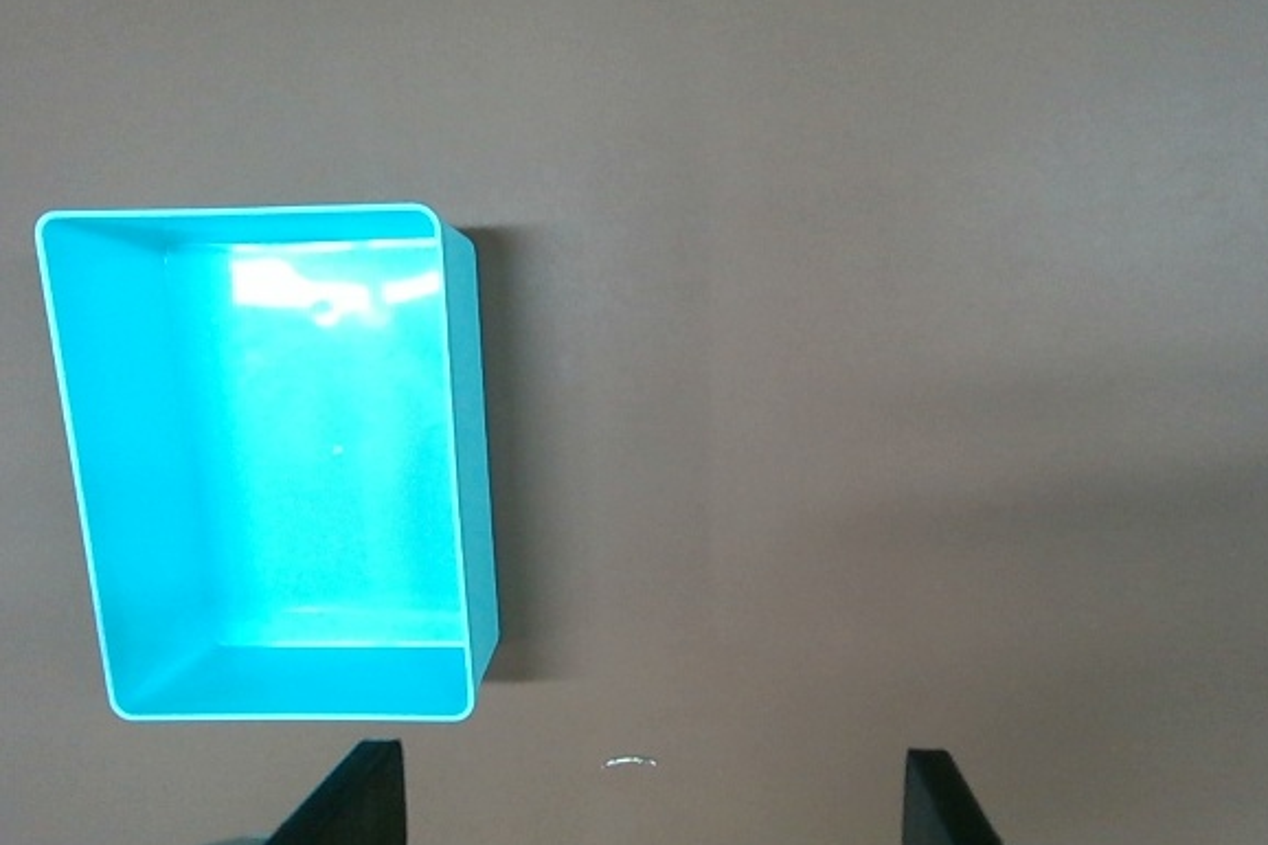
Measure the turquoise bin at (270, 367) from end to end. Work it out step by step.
Real size ~ 32.4 cm
Endpoints: (253, 210), (285, 716)
Size in the image = sqrt((285 - 253)**2 + (716 - 210)**2) = 507 px
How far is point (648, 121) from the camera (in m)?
0.571
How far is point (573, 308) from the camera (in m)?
0.595
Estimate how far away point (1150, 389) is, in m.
0.599
